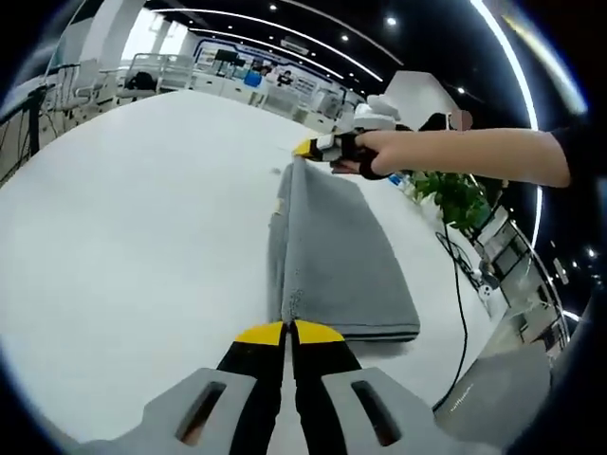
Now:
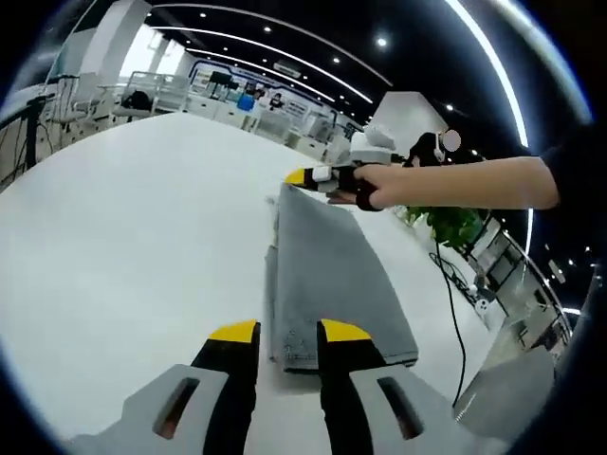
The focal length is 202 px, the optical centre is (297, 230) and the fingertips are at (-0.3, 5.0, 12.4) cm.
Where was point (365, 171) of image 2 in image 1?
[366, 137]
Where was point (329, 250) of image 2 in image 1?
[334, 220]
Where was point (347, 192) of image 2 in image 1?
[351, 161]
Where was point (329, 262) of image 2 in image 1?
[334, 231]
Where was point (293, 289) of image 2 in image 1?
[296, 256]
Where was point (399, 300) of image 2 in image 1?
[404, 274]
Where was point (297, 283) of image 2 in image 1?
[300, 251]
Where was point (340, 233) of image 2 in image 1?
[346, 204]
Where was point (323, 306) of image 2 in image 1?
[328, 278]
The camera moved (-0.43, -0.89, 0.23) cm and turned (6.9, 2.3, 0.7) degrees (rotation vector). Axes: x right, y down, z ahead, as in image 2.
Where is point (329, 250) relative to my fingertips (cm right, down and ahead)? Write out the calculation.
Same point in image 1: (334, 220)
Lens distortion: small
Corrected for the turn = (334, 220) rotated by (-6.9, -2.3, -0.7) degrees = (326, 244)
Parallax in y = 244 − 250 = -6 px, too small to triangulate
Estimated depth ≈ 26.6 cm
Right of the camera = (x − centre x) × depth ÷ focal length = (329 − 297) × 26.6 ÷ 202 = 4.2 cm
Down from the camera = (y − centre y) × depth ÷ focal length = (250 − 230) × 26.6 ÷ 202 = 2.6 cm
Offset = (right, down, depth) − fingertips = (4.2, 2.6, 26.6) − (-0.3, 5.0, 12.4) = (4.5, -2.4, 14.2) cm
Between the fingers? no
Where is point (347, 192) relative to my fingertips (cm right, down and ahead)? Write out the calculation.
Same point in image 1: (351, 161)
Lens distortion: small
Corrected for the turn = (351, 161) rotated by (-6.9, -2.3, -0.7) degrees = (340, 187)
Parallax in x = 340 − 347 = -7 px, too small to triangulate
Estimated depth ≈ 32.5 cm
Right of the camera ≈ 8.4 cm
Down from the camera ≈ -6.3 cm
Offset = (right, down, depth) − fingertips = (8.4, -6.3, 32.5) − (-0.3, 5.0, 12.4) = (8.7, -11.3, 20.1) cm
Between the fingers? no
